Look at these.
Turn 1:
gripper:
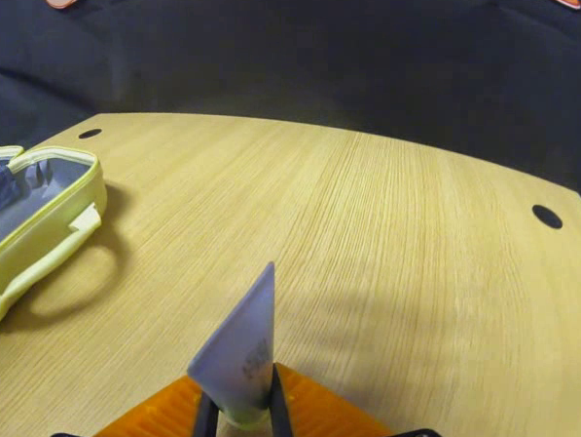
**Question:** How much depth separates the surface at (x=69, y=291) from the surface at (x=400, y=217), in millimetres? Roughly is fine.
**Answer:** About 92 millimetres

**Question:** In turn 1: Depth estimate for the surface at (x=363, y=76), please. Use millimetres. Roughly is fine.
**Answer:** About 466 millimetres

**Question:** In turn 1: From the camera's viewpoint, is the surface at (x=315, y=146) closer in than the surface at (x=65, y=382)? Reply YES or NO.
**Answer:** NO

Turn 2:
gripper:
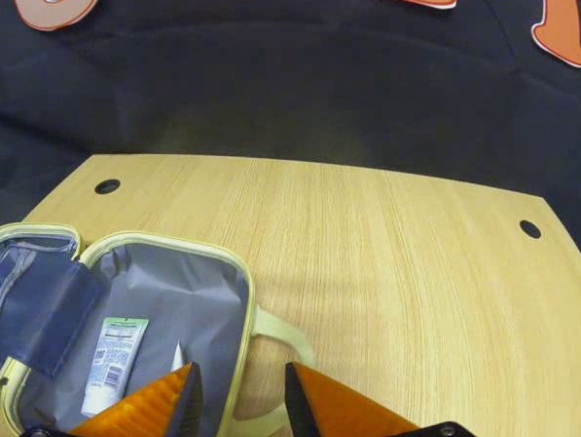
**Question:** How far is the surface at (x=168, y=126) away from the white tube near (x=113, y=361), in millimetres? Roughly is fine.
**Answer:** About 507 millimetres

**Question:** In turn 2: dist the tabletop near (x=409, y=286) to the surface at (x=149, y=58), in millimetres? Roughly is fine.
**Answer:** About 575 millimetres

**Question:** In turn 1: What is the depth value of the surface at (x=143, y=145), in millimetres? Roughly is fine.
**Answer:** About 499 millimetres

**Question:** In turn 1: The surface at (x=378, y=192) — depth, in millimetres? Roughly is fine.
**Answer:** About 358 millimetres

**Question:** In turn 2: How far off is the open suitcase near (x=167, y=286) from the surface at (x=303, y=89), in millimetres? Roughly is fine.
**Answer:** About 408 millimetres

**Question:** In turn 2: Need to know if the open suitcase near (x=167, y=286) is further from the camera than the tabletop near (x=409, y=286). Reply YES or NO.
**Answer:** NO

